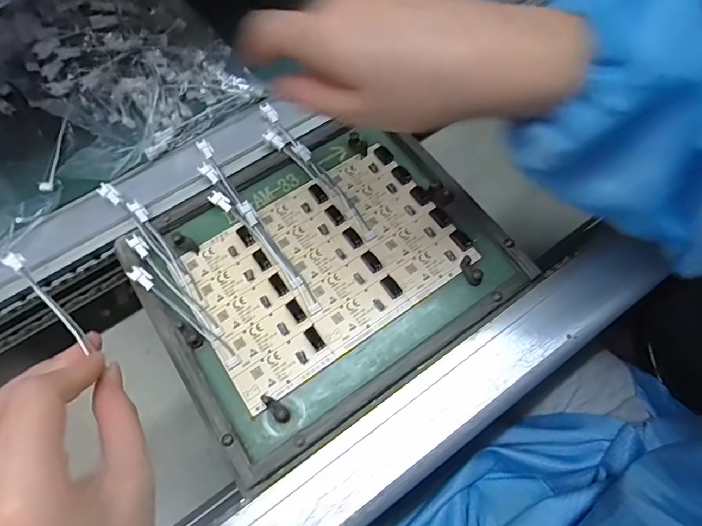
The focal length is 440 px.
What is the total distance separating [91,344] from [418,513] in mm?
391

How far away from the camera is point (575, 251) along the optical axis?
328 mm

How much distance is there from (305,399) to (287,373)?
0.82 inches

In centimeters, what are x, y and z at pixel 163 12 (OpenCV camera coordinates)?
(-16.3, -21.8, 37.9)

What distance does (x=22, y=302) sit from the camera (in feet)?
1.043

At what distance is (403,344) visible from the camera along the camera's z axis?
0.297 metres

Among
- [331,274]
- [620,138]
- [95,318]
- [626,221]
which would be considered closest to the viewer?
[620,138]

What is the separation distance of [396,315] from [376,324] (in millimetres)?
16

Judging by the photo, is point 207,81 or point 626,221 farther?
point 207,81

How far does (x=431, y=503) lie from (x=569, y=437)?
16.1 cm

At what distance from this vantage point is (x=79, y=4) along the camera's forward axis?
33.4 centimetres

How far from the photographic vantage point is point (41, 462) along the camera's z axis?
0.170m

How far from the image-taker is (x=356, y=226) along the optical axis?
33.1 cm

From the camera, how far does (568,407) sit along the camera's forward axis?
46.9 cm

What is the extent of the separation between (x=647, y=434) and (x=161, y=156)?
19.90 inches

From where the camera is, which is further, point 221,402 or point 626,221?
point 221,402

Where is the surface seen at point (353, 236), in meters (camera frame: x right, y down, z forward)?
(0.002, -0.020, 0.329)

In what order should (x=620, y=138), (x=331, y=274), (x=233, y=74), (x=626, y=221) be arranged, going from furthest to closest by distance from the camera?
(x=233, y=74) > (x=331, y=274) > (x=626, y=221) > (x=620, y=138)

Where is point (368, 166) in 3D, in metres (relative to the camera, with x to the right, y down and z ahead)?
(0.014, -0.078, 0.355)

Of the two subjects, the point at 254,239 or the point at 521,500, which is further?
the point at 521,500

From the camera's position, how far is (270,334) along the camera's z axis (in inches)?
11.86

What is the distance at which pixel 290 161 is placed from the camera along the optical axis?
1.156 feet

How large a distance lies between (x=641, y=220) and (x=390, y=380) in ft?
0.558
